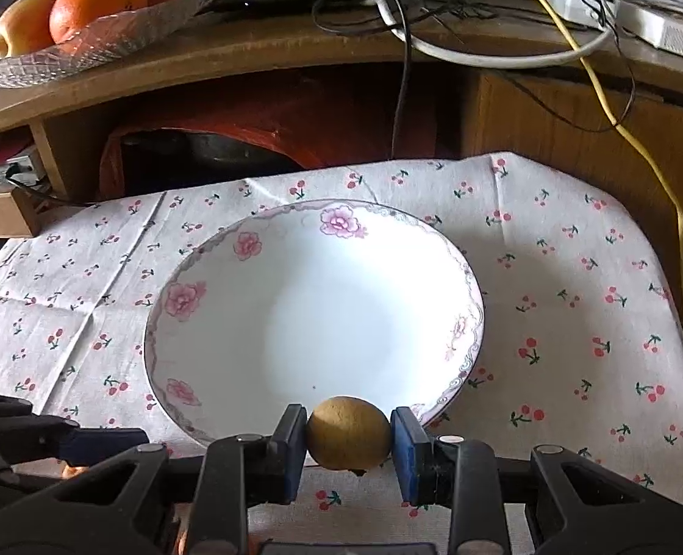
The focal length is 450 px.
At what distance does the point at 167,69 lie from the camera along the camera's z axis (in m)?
0.306

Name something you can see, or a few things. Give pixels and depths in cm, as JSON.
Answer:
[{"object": "brown fruit", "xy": [349, 432], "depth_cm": 12.9}]

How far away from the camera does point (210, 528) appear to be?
0.060m

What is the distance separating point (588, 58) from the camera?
0.277 metres

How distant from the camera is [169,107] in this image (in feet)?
1.449

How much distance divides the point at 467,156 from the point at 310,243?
0.163 meters

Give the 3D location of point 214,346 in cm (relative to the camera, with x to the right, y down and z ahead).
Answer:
(-7.5, 4.0, 25.8)

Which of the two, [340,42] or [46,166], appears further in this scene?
[46,166]

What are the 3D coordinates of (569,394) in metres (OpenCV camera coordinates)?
(0.124, 0.062, 0.219)

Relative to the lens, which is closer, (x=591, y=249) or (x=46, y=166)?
(x=591, y=249)

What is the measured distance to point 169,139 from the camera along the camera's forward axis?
44.2 cm

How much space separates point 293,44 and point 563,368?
280mm

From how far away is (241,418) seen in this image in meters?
0.220

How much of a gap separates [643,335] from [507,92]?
20.1 cm

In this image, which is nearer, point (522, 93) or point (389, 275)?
point (389, 275)

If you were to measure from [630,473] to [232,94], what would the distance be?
46.4 centimetres

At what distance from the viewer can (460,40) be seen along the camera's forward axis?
0.288m

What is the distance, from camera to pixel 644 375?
217mm
